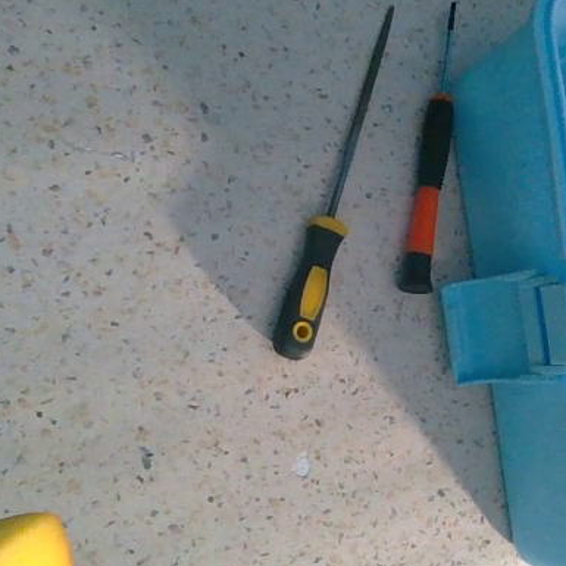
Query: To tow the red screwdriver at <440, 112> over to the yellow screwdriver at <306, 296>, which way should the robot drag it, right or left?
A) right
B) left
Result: B
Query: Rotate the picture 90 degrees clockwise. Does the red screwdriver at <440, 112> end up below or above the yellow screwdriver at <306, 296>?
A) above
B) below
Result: B
